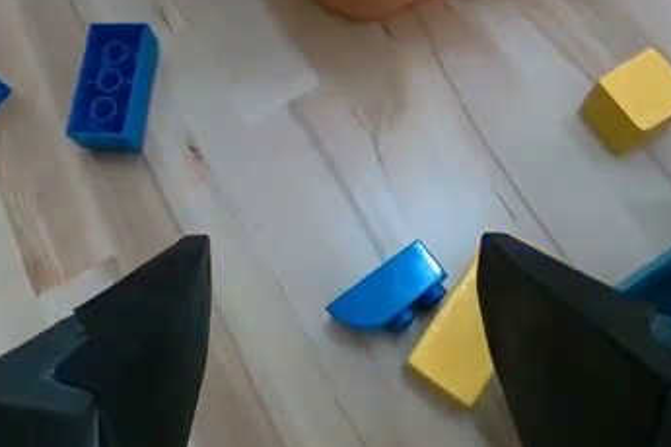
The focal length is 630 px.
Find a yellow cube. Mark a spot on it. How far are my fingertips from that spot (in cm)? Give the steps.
Where the fingertips would meet: pixel (341, 264), depth: about 10.9 cm
Yellow cube: pixel (642, 94), depth: about 27.0 cm
Forward = object depth - fingertip depth = 27.0 - 10.9 = 16.1 cm
Right of the fingertips: about 14.6 cm
Down from the fingertips: about -4.6 cm
Total distance = sqrt(forward^2 + right^2 + down^2) = sqrt(16.1^2 + 14.6^2 + (-4.6)^2) = 22.2 cm
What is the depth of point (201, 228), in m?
0.31
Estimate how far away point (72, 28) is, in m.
0.36
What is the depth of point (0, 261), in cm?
31.9
